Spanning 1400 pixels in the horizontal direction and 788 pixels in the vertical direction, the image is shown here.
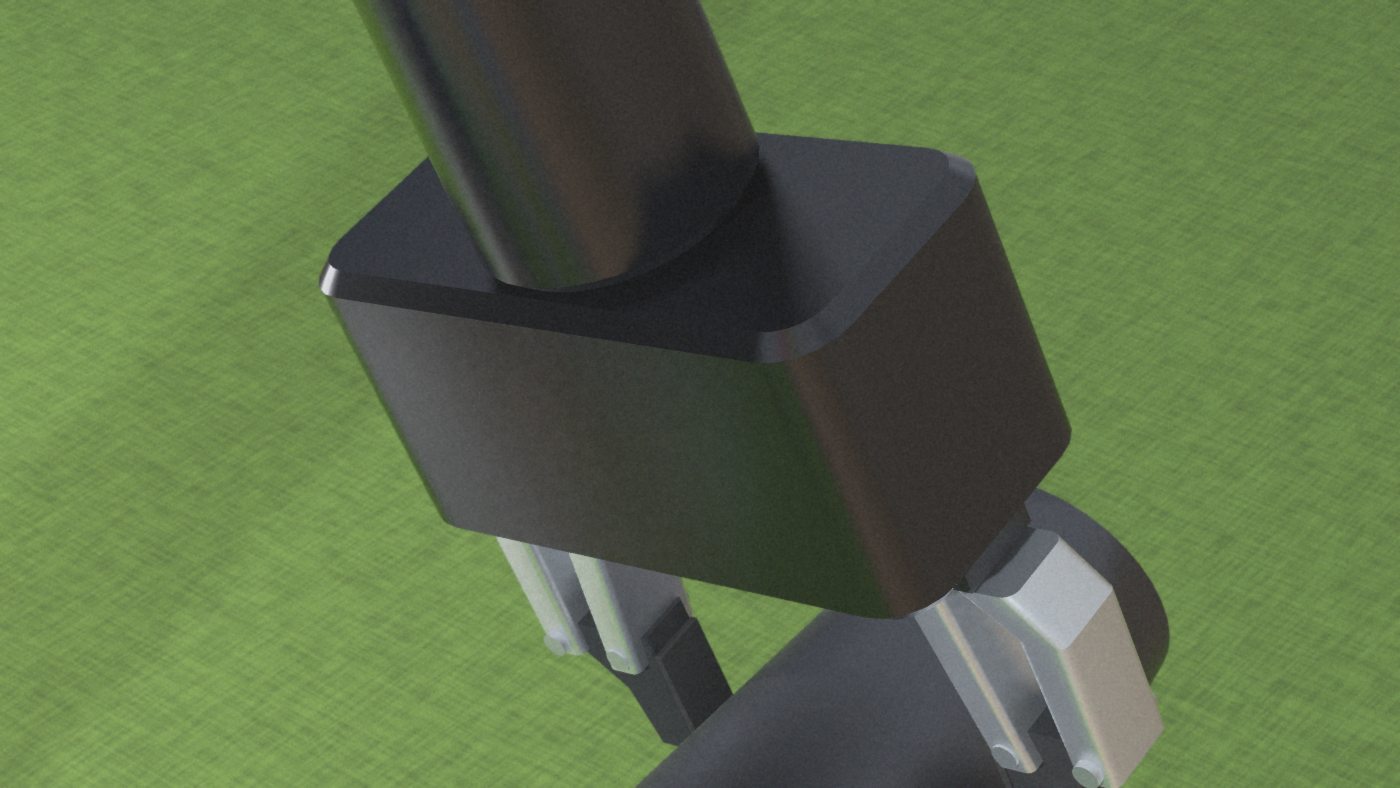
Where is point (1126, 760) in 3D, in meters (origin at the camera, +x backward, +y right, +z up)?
(-0.465, 0.063, -0.054)

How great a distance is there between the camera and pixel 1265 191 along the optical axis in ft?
4.602

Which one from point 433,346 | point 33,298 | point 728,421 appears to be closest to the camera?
point 728,421

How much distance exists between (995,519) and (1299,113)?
3.460 feet

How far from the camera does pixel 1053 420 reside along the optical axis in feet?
1.491

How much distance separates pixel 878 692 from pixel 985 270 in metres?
0.089

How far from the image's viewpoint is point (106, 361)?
4.324ft

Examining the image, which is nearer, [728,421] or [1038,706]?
[728,421]

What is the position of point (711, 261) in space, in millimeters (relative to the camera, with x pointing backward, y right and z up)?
(-438, 2, 18)

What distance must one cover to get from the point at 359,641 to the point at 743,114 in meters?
0.724

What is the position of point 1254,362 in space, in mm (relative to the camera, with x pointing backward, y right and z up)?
(-1284, 226, 13)

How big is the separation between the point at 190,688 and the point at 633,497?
0.696 m

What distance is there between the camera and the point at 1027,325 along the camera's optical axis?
0.448 m

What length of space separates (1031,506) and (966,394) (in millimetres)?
95

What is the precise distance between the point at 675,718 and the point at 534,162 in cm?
14.1

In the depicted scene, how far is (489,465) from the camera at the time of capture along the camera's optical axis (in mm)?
480

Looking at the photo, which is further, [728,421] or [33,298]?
[33,298]

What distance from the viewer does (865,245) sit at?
1.399 feet

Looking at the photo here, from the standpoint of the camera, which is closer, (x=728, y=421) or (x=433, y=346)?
(x=728, y=421)

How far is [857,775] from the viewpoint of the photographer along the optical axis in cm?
48.7

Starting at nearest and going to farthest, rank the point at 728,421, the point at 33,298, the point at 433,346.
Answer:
1. the point at 728,421
2. the point at 433,346
3. the point at 33,298

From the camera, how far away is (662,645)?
1.736ft

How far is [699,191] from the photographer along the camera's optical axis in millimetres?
437
